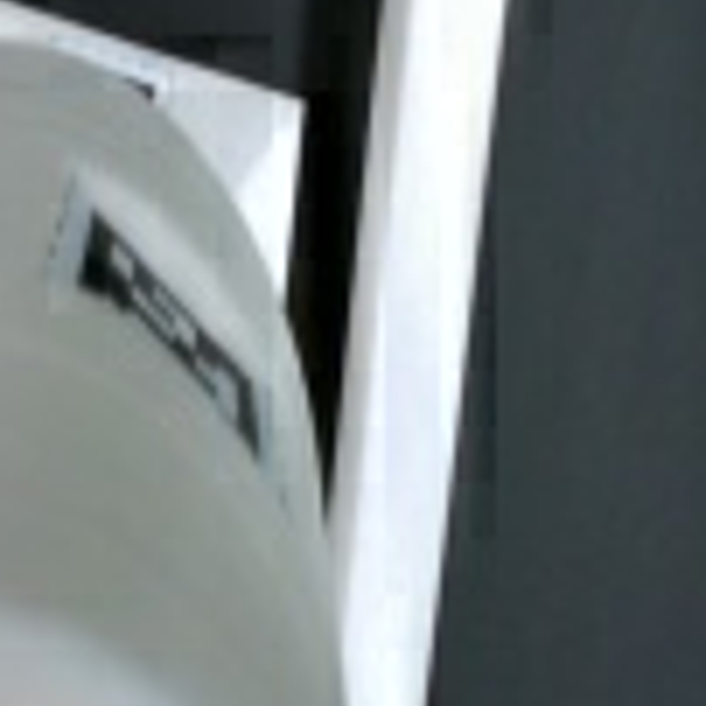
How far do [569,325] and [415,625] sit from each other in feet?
0.211

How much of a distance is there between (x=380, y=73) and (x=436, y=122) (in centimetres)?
2.0

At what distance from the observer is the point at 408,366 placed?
23.4 centimetres

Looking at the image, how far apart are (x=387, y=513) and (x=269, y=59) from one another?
6.7 centimetres

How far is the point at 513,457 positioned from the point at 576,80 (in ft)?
0.174

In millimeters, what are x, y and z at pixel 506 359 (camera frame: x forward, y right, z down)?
(271, 37, 1)

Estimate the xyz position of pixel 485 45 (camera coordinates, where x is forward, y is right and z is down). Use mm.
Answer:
(232, 27, -36)

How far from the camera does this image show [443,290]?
0.234 meters

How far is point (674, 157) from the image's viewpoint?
0.907ft

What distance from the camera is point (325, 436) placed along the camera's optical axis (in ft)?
0.856

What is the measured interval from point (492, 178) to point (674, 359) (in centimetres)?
5.3

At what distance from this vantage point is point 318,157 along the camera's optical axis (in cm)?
25.9

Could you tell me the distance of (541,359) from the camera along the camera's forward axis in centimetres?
27.3

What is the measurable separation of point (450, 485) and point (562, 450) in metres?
0.028

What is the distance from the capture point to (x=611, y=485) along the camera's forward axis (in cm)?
27.8

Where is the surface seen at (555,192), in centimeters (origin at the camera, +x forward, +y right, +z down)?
(27.1, 4.9, -2.2)

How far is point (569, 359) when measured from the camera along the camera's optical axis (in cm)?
27.4

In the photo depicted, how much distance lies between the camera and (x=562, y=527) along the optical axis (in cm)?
27.6
